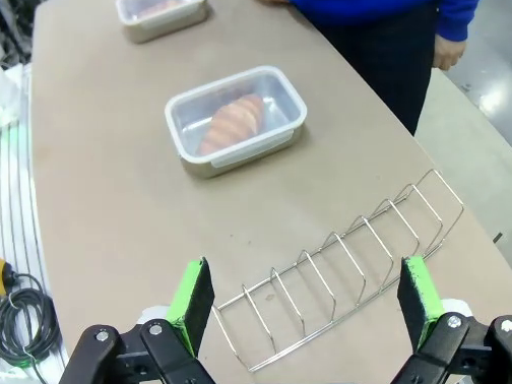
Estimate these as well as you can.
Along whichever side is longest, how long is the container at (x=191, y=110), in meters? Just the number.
0.194
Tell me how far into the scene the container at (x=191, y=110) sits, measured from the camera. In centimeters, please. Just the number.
55.8
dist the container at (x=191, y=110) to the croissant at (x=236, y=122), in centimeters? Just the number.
8.2
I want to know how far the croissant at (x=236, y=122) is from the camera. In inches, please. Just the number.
20.9
